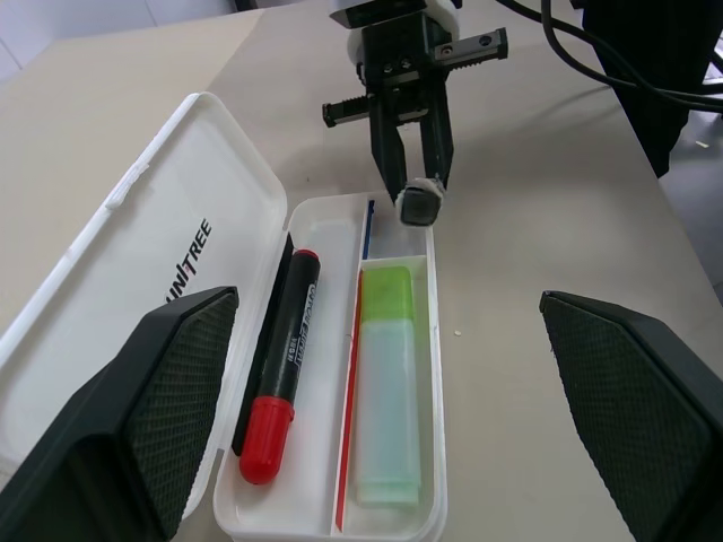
Input: Which is closest to the camera between point <128, 499> and the thin black pen near <262, 339>?
Output: point <128, 499>
Input: Which is closest to the camera between point <235, 201> and the thin red-and-blue pencil near <350, 384>?
Output: the thin red-and-blue pencil near <350, 384>
Input: Which is closest to the camera between point <651, 508> and point <249, 158>?
Output: point <651, 508>
Input: Which is closest to the camera between point <430, 429> and point <606, 316>?
Output: point <606, 316>
Input: Find the depth of point <339, 184>. Use inches.
Output: 12.3 in
Input: Find the distance between the thin red-and-blue pencil near <350, 384> and the thin black pen near <262, 339>. Use inches.
Output: 2.0 in
Input: Taking depth into account, what's the distance between point <651, 508> and point <235, 201>? Use inches.
Output: 8.9 in
